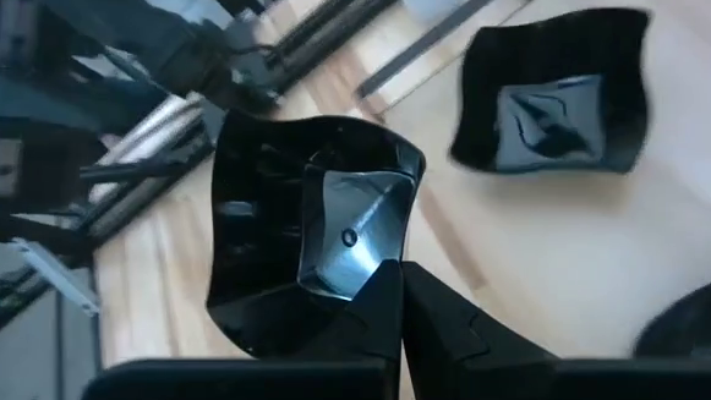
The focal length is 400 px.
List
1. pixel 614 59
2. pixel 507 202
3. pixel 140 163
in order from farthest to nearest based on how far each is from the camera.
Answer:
pixel 140 163 > pixel 507 202 > pixel 614 59

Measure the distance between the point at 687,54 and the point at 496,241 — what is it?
136 millimetres

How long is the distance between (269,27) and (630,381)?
688 millimetres

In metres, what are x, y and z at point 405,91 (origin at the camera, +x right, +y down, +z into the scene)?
(0.036, -0.078, 0.286)

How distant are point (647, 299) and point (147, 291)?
23.91 inches

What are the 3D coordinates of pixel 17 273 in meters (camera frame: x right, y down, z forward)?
(-0.625, 0.136, 0.733)

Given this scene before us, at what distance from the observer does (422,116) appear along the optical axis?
0.268m

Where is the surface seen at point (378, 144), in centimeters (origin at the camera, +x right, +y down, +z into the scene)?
(0.7, -1.7, 12.6)

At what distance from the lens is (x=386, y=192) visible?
124 mm

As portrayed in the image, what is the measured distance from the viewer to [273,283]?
0.131 metres

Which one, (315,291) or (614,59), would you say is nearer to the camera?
(315,291)

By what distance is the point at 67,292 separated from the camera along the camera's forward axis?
0.608 metres

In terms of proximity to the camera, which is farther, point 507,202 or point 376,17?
point 376,17

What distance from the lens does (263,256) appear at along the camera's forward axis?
0.133 meters

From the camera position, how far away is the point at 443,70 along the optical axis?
271 millimetres

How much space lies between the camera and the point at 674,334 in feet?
0.485

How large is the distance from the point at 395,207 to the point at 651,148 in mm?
157

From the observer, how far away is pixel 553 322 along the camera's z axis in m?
0.193

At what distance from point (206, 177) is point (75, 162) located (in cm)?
38.4

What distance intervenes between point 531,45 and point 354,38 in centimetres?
36.5

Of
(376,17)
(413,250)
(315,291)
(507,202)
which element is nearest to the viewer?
(315,291)

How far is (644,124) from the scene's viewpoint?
17.3 cm

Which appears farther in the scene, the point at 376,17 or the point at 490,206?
the point at 376,17
